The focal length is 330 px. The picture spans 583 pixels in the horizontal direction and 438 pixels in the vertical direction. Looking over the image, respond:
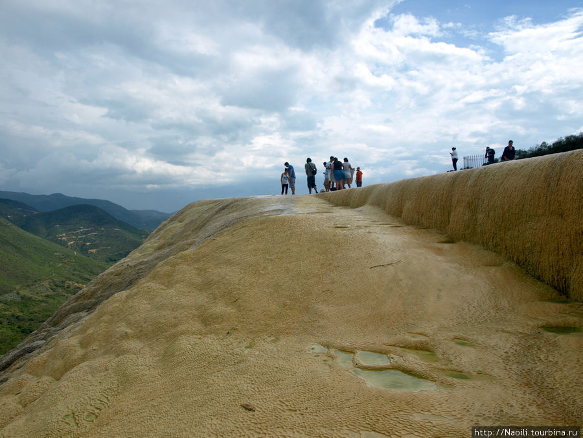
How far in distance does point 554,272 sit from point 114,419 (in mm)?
3753

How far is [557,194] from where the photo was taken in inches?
117

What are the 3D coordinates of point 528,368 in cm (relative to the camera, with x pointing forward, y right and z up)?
(206, 147, -93)

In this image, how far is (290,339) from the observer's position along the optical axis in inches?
112

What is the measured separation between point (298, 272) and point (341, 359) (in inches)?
56.4

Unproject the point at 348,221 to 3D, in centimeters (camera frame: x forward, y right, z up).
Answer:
(537, 93, -4)

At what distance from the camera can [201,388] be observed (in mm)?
2389

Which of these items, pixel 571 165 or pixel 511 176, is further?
pixel 511 176

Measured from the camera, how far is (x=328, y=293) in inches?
133

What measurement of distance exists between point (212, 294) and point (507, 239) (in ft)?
10.6

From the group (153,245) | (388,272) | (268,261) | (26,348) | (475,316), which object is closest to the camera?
(475,316)

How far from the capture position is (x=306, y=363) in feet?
8.04

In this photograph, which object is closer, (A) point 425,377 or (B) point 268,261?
(A) point 425,377

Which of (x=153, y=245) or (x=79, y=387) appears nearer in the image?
(x=79, y=387)

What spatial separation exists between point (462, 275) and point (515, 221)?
77 centimetres

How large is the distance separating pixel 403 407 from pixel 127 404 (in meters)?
1.94

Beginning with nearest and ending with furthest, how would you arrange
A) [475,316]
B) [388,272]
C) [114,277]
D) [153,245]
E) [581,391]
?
[581,391]
[475,316]
[388,272]
[114,277]
[153,245]

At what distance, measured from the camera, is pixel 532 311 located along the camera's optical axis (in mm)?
2746

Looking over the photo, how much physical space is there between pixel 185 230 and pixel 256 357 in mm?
8729

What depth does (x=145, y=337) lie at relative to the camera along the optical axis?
340cm

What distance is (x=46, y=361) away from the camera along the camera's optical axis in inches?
154

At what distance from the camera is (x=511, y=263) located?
337 centimetres

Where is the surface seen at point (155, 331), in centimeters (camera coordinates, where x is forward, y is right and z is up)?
(343, -140, -116)
